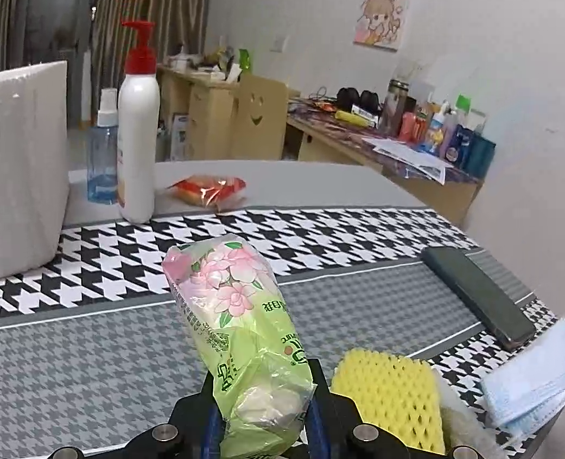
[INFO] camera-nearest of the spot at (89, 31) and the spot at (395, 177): The spot at (395, 177)
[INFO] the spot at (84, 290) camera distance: 21.8 cm
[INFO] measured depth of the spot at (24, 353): 15.6 cm
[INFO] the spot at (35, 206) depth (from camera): 19.5 cm
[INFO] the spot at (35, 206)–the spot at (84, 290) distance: 7.5 cm
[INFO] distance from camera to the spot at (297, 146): 115.7 cm
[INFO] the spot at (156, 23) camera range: 286.2 cm
